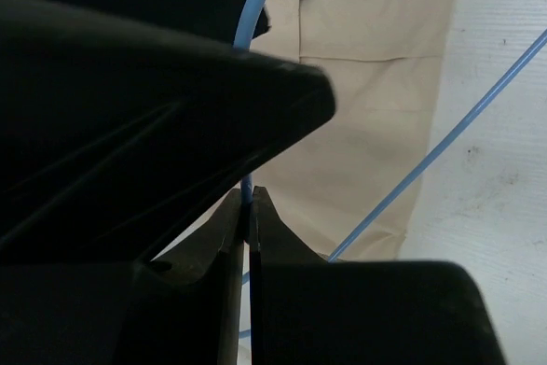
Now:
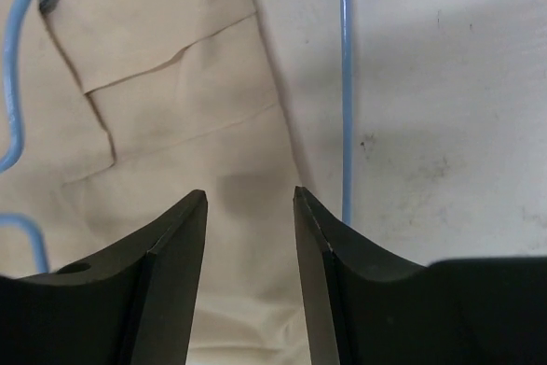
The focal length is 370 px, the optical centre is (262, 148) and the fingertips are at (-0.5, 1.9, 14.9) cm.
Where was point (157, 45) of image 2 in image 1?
[372, 48]
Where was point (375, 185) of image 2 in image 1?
[465, 178]
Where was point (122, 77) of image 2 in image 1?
[335, 57]
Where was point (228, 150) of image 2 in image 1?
[386, 124]
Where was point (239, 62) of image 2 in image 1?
[426, 78]
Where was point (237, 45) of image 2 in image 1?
[429, 68]
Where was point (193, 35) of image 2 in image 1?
[412, 53]
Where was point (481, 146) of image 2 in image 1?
[542, 173]
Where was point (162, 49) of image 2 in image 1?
[378, 53]
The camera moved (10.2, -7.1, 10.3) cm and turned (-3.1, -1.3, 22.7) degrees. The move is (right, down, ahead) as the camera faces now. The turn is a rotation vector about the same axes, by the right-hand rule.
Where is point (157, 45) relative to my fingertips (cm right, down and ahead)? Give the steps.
In image 1: (372, 48)
Lens distortion: small
Corrected for the turn = (372, 48) rotated by (3.1, 1.3, -22.7) degrees = (331, -11)
Parallax in x = 331 - 157 = 174 px
Pixels from centre = 331 - 262 = 69 px
Depth = (focal length · move right - pixels from centre · move ahead) / parallax = (370 · 10.2 - 69 · 10.3) / 174 = (3774 - 710.7) / 174 = 3063.3 / 174 = 17.6 cm
Right of the camera = (x - centre x) · depth / focal length = (157 - 262) · 17.6 / 370 = -5.0 cm
Down from the camera = (y - centre y) · depth / focal length = (45 - 148) · 17.6 / 370 = -4.9 cm
Offset = (right, down, depth) - fingertips = (-5.0, -4.9, 17.6) - (-0.5, 1.9, 14.9) = (-4.5, -6.8, 2.7) cm
Is that point where the fingertips would close? no
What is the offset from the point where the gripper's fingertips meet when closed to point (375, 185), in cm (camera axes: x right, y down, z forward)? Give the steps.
In image 1: (465, 178)
Lens distortion: small
Corrected for the turn = (465, 178) rotated by (3.1, 1.3, -22.7) degrees = (468, 75)
Parallax in y = 75 - 185 = -110 px
Pixels from centre = 75 - 148 = -73 px
Depth = (focal length · move down - pixels from centre · move ahead) / parallax = (370 · (-7.1) - (-73) · 10.3) / (-110) = (-2627 - (-751.9)) / (-110) = -1875.1 / (-110) = 17.0 cm
Right of the camera = (x - centre x) · depth / focal length = (375 - 262) · 17.0 / 370 = 5.2 cm
Down from the camera = (y - centre y) · depth / focal length = (185 - 148) · 17.0 / 370 = 1.7 cm
Offset = (right, down, depth) - fingertips = (5.2, 1.7, 17.0) - (-0.5, 1.9, 14.9) = (5.7, -0.2, 2.1) cm
Is that point where the fingertips would close? no
